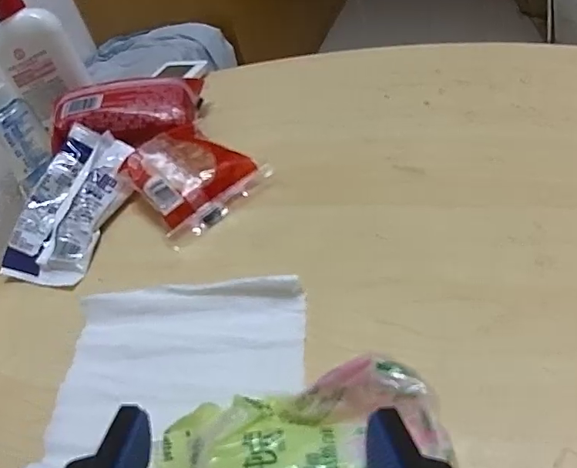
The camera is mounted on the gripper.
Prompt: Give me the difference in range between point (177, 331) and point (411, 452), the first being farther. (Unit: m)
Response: 0.114

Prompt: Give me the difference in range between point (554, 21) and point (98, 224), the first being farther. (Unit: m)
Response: 1.520

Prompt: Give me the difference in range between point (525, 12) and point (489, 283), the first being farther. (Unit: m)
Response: 2.228

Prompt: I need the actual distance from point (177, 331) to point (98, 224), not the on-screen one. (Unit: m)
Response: 0.116

